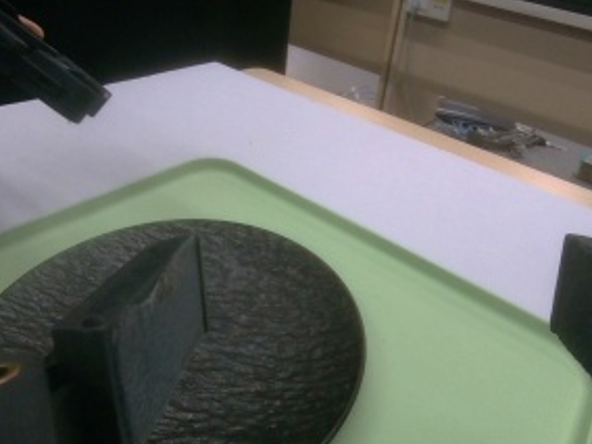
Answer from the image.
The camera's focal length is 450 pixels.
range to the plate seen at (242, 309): 282 millimetres.
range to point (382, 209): 419 millimetres.
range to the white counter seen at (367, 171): 478 millimetres.
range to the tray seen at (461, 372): 269 millimetres.
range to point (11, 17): 310 millimetres.
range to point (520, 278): 348 millimetres.
